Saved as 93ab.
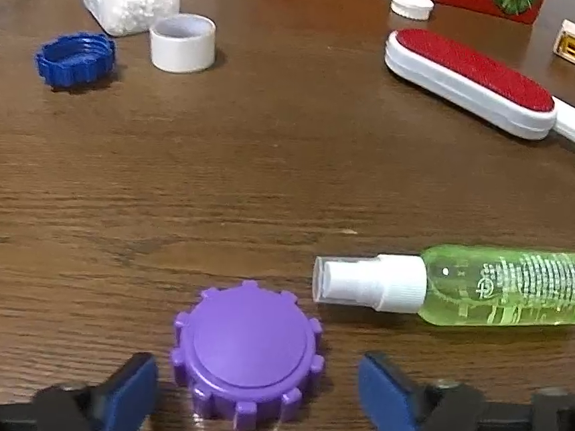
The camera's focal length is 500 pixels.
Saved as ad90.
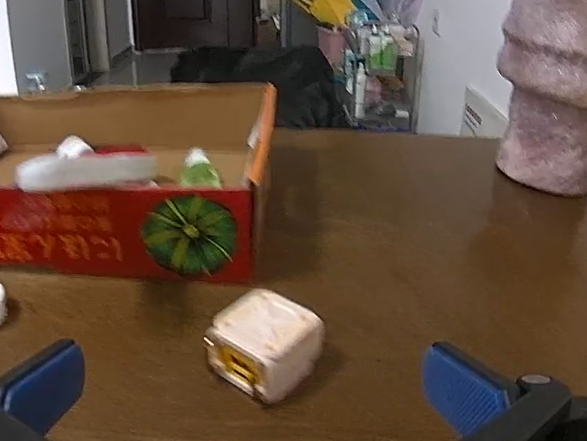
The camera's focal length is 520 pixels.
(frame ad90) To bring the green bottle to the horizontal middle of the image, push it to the right.
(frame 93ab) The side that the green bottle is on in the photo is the right.
